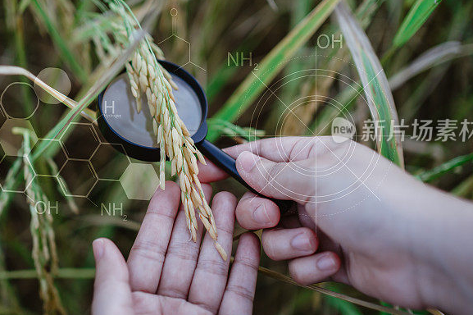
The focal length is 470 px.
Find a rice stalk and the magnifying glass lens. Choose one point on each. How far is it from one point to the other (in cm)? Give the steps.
Rice stalk: at (43, 242), depth ≈ 29.5 cm
Magnifying glass lens: at (142, 120), depth ≈ 29.7 cm
Offset in the image plane ≈ 9.9 cm
Depth offset = 29.7 - 29.5 = 0.2 cm
Distance = √(offset in the image plane² + depth offset²) = √(9.9² + 0.2²) = 9.9 cm
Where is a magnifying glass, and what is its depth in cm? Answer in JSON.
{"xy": [141, 124], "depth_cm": 29.7}
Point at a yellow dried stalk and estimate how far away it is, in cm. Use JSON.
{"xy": [160, 112], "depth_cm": 24.6}
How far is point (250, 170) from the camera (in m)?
0.304
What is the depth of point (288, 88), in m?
0.396
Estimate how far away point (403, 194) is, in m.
0.281
